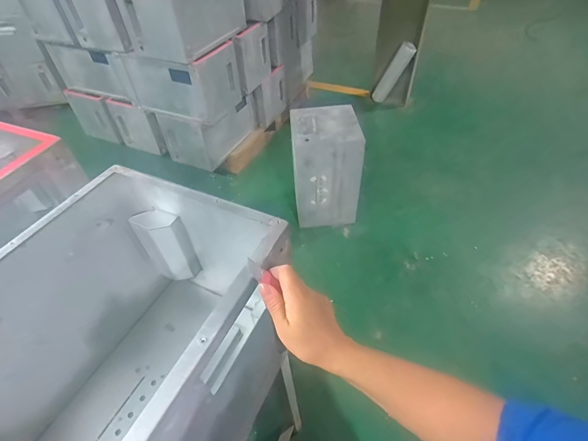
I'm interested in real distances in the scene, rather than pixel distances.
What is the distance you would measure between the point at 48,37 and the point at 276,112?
1.318 m

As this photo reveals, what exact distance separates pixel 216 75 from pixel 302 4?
1.009 meters

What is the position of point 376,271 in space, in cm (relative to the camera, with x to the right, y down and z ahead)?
(40.7, 24.8, 161.6)

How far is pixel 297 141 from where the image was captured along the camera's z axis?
1.486 m

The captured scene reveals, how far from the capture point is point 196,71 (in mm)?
1500

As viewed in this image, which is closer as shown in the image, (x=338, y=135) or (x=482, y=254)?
(x=338, y=135)

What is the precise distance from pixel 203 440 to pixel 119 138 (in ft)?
7.065

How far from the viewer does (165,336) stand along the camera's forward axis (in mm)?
643

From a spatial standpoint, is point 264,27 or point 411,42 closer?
point 264,27

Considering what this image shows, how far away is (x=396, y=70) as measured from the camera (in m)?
2.368

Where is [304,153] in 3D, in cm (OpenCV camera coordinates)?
(4.9, -30.0, 147.6)

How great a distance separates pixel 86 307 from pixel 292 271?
1.329 feet

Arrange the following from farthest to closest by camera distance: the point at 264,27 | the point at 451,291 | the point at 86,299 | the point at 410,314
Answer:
the point at 264,27
the point at 451,291
the point at 410,314
the point at 86,299

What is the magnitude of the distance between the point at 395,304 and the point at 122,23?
70.51 inches

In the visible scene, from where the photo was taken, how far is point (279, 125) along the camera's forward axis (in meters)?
2.329

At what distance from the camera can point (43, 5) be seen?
1.673 metres

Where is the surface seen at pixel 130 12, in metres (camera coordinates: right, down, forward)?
(-0.700, -0.890, 1.409)

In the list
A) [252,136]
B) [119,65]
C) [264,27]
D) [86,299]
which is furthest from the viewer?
[252,136]

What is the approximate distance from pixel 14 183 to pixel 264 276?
1.504 ft

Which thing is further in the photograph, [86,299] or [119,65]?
[119,65]

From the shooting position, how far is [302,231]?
1.672m

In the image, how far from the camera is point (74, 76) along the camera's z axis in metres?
2.035

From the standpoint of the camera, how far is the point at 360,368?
0.332 m
